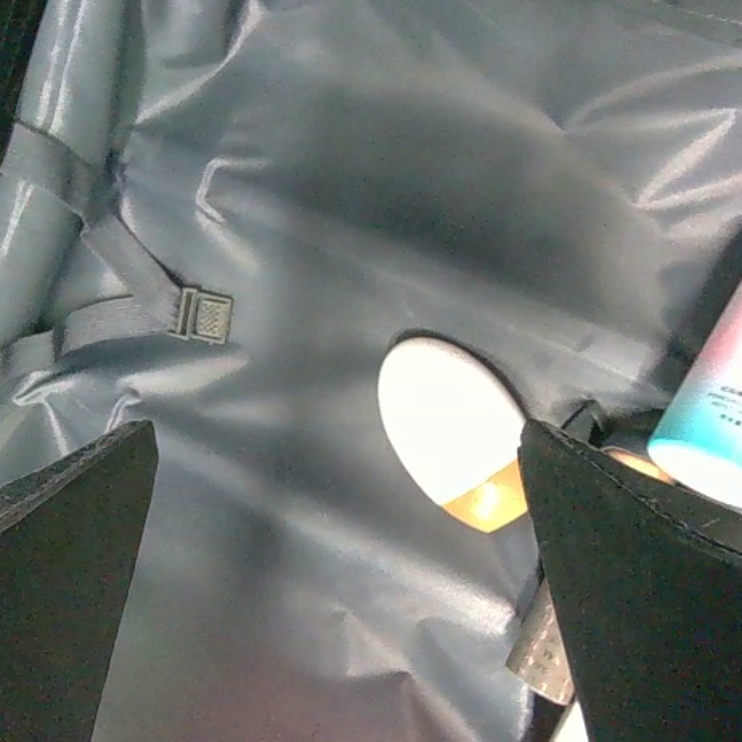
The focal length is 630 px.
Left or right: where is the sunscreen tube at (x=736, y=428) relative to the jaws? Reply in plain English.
To center on the sunscreen tube at (x=736, y=428), the arm must translate right.
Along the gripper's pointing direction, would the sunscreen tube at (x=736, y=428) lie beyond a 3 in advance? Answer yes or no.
no
